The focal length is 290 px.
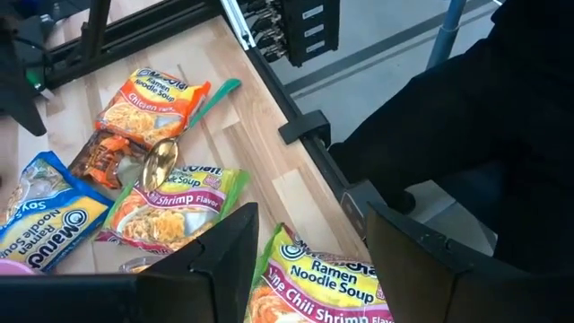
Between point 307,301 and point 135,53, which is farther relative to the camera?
point 135,53

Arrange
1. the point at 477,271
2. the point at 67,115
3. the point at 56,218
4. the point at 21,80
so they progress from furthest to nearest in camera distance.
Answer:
the point at 67,115 > the point at 56,218 > the point at 21,80 > the point at 477,271

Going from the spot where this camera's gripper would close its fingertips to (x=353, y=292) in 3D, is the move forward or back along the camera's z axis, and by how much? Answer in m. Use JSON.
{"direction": "forward", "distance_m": 0.123}

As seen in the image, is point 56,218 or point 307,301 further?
point 56,218

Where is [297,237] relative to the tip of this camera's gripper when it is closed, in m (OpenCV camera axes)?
(-0.002, 0.053, 0.177)

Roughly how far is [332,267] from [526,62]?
0.530m

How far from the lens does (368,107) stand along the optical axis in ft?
4.790

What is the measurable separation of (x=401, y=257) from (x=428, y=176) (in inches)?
24.15

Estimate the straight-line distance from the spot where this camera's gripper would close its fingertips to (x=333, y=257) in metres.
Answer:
0.168

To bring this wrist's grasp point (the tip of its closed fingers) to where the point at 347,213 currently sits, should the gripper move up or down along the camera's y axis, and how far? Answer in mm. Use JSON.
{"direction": "down", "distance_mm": 31}

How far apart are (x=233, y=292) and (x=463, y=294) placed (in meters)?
0.051

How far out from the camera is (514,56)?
0.523 metres

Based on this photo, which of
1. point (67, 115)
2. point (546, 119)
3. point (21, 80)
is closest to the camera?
point (21, 80)

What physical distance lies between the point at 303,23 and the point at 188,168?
410 millimetres

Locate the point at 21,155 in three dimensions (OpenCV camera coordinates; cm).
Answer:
(-38.7, -1.2, 41.6)

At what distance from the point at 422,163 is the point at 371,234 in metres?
0.567

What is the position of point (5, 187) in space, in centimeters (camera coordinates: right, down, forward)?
(-38.4, 3.2, 39.0)

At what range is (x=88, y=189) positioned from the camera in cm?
34.6

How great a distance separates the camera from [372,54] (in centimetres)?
162.2

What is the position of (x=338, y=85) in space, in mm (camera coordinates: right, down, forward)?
(265, -420, 1551)

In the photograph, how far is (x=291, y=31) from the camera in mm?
583

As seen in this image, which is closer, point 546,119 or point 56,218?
point 56,218

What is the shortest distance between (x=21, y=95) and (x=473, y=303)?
252 mm

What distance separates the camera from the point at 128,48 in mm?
479

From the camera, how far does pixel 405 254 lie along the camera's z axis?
0.077 metres

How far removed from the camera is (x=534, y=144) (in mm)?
511

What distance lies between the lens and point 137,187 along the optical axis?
12.88 inches
